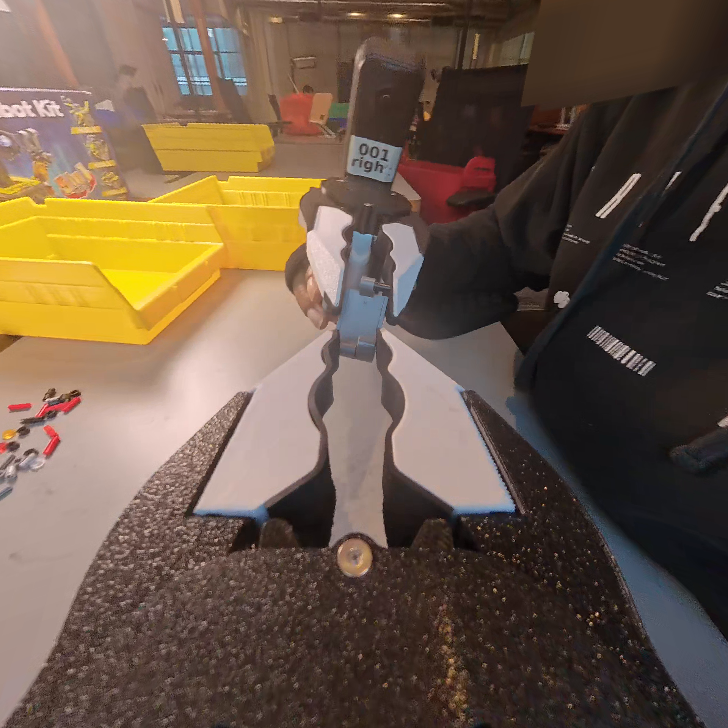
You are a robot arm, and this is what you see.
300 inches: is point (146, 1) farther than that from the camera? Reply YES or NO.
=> NO
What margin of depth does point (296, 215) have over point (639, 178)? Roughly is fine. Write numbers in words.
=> nine inches
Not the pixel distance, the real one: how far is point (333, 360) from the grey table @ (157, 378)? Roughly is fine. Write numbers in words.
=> eleven inches
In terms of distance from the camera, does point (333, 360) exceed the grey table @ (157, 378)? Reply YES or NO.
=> NO
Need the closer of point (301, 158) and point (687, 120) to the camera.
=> point (687, 120)
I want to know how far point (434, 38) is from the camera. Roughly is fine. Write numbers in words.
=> one hundred seventy-eight inches
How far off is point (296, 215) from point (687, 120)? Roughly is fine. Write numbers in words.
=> sixteen inches
